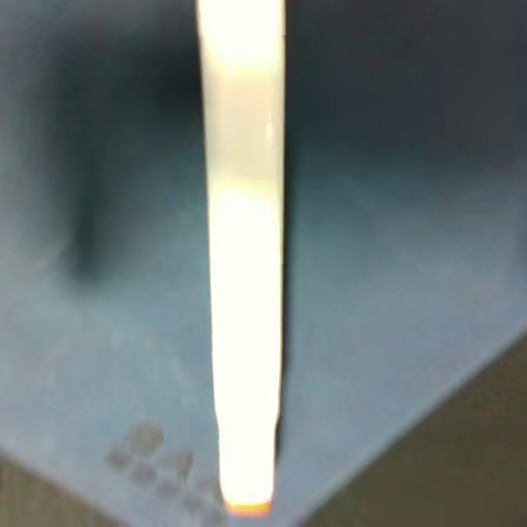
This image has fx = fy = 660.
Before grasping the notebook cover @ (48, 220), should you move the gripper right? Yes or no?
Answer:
no
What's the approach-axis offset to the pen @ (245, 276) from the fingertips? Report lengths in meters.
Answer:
I'd say 0.032 meters.
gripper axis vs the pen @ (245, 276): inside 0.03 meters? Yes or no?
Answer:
yes
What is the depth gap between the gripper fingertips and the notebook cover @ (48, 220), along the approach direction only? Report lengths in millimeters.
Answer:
Around 40 millimeters to go.
